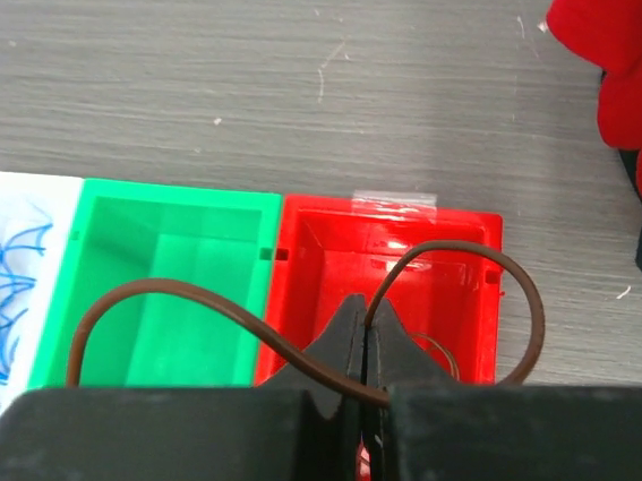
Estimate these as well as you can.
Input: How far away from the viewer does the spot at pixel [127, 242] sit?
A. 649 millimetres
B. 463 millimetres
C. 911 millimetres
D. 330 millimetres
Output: D.
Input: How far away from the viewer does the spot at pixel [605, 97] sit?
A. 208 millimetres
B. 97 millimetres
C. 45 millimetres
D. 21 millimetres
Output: A.
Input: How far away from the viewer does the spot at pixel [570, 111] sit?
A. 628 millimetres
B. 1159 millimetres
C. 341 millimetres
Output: C.
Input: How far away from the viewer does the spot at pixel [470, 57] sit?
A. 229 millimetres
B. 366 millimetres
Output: B.
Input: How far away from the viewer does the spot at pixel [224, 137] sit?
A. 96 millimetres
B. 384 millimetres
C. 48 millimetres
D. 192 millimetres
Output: B.
